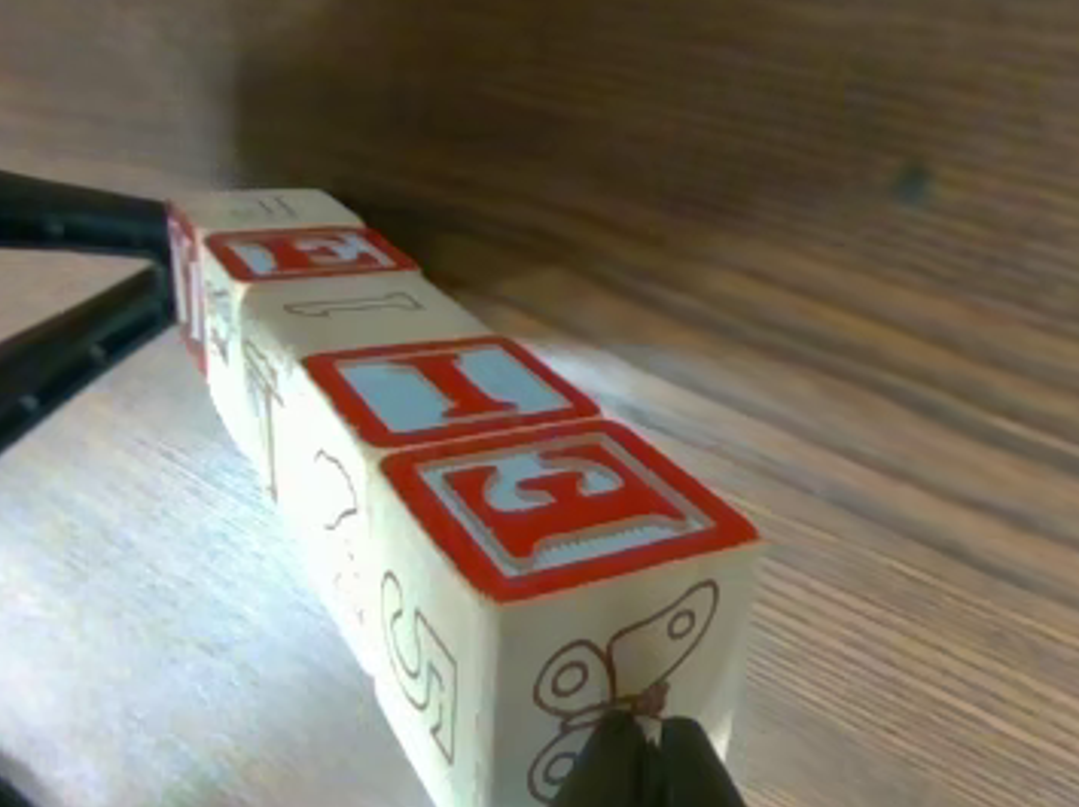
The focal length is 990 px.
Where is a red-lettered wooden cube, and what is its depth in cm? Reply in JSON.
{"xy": [565, 561], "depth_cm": 9.1}
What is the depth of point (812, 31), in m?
0.137
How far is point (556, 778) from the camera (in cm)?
9.5
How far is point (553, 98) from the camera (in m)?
0.166
